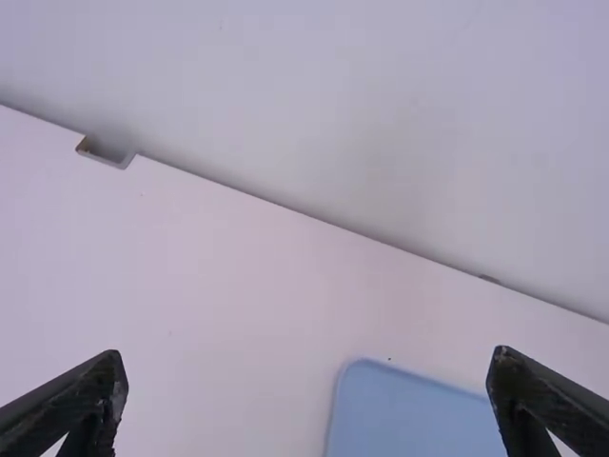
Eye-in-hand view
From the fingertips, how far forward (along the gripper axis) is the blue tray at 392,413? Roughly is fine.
21 centimeters along the approach axis.
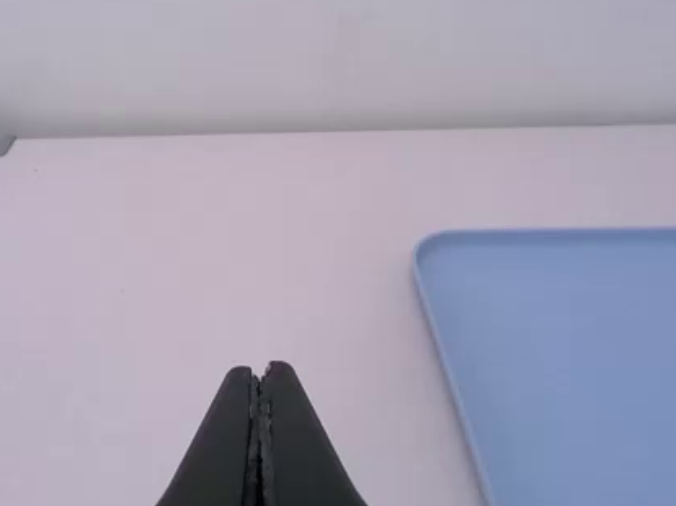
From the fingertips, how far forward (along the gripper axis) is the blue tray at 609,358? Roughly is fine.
19 centimeters along the approach axis.
